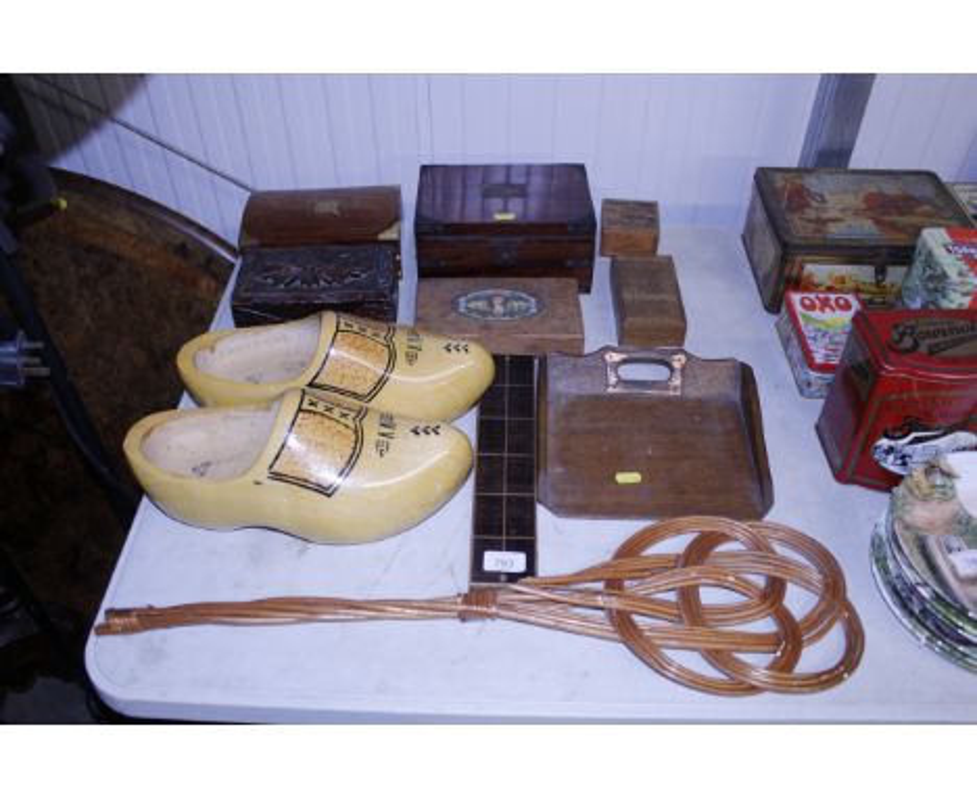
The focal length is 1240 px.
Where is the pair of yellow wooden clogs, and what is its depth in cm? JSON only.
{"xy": [314, 429], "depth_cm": 106.2}
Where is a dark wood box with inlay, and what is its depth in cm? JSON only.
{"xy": [506, 222], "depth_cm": 128.5}
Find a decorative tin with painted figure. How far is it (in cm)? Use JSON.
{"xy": [842, 228], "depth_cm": 128.6}
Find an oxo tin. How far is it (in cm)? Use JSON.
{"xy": [815, 337], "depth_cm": 123.1}
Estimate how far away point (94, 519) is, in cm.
156.3
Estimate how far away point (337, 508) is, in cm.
105.5
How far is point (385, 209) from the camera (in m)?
1.339
